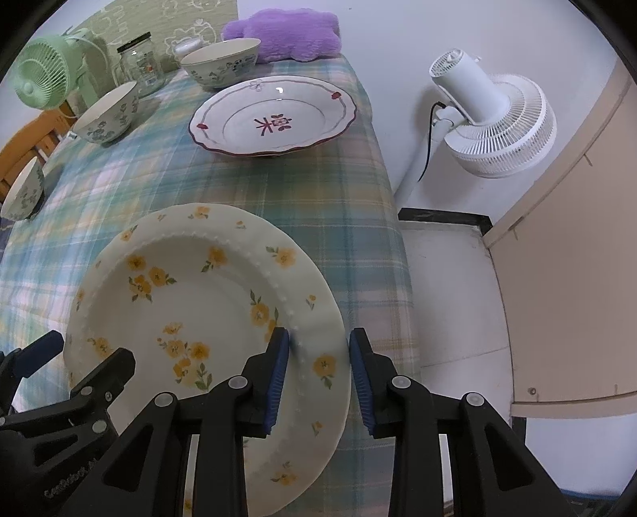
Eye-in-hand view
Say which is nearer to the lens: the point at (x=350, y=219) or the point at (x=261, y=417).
the point at (x=261, y=417)
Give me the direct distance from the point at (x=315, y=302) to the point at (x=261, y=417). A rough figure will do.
7 cm
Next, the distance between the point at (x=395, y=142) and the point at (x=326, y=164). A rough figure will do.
57 cm
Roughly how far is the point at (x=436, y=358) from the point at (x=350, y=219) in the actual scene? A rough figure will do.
88 cm
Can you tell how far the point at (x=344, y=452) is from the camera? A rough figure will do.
13 cm
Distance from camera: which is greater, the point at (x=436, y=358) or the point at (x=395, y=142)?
the point at (x=436, y=358)
